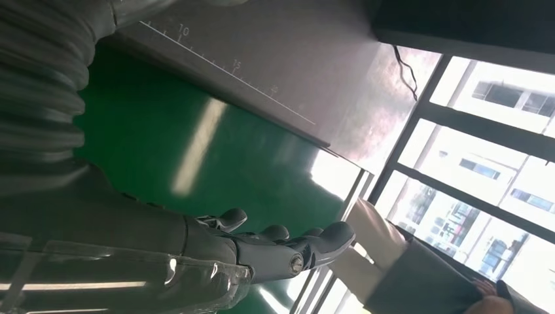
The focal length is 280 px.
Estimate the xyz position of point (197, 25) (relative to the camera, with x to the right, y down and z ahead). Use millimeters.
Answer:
(-51, -87, 179)

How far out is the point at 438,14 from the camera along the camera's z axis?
0.905 ft

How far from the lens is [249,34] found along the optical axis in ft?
0.69

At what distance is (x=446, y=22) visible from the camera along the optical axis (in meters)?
0.27

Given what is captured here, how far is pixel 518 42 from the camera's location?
0.24 meters

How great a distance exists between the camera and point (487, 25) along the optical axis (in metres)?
0.25

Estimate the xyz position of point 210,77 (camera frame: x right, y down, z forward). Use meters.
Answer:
(-0.048, -0.060, 0.202)

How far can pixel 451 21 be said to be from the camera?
0.880ft

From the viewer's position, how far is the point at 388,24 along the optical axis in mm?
312

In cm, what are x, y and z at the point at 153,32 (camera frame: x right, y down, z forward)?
(-7.1, -7.4, 16.2)

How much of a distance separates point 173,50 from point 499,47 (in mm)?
272

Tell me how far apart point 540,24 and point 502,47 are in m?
0.03

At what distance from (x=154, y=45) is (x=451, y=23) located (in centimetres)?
26.9

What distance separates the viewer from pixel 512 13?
0.24m

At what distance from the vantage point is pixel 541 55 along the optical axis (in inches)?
9.00

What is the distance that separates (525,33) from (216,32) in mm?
253
